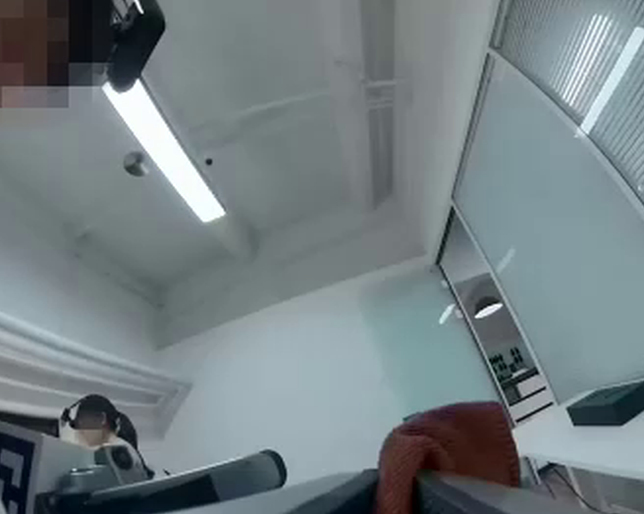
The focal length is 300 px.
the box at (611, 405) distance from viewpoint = 0.46 m.
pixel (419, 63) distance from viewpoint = 1.91 m.
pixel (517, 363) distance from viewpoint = 2.71 m.
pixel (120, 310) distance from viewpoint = 2.81 m.
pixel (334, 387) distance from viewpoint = 2.42 m.
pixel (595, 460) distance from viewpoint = 0.35 m.
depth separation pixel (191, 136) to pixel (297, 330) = 0.53 m.
